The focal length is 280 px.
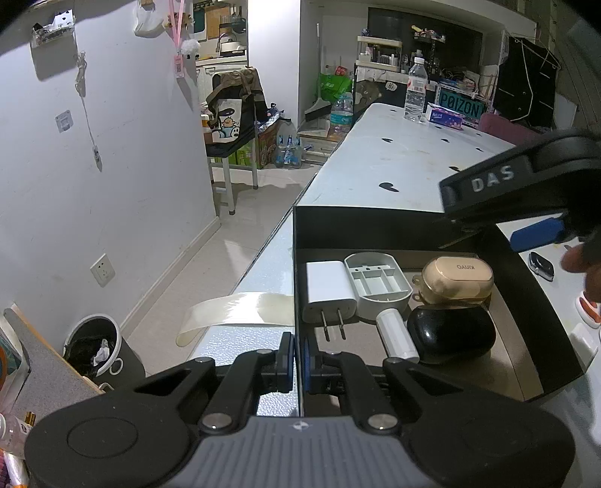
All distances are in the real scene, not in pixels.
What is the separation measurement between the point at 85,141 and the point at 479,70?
248.2cm

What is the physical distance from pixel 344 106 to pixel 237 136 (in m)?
1.037

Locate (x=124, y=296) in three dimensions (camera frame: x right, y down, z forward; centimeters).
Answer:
(-68.8, 8.6, 94.9)

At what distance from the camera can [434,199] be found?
0.377 meters

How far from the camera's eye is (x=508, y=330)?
196 millimetres

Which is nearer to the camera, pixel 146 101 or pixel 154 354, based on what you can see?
pixel 146 101

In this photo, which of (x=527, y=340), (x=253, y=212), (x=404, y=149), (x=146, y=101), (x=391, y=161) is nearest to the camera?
(x=527, y=340)

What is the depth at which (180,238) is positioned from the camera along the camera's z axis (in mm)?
1211

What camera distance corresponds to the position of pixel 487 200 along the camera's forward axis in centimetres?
9.4

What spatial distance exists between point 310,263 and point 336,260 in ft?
0.090

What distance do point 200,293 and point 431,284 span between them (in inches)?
43.97

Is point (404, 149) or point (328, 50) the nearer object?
point (404, 149)

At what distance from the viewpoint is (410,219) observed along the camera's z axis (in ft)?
0.735

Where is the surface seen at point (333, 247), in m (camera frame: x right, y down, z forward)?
(0.029, -0.023, 0.245)

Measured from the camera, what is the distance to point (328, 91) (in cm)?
189.7

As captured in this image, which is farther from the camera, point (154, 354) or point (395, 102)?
point (395, 102)

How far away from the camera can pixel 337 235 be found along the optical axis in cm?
23.6

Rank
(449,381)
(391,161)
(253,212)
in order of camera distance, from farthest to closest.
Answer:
(253,212), (391,161), (449,381)

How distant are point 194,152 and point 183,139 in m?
0.105

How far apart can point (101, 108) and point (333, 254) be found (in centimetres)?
88.9

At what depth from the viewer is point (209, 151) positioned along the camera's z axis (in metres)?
1.293

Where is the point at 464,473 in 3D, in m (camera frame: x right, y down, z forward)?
(0.032, 0.039, 0.037)

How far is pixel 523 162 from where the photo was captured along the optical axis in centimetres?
7.6
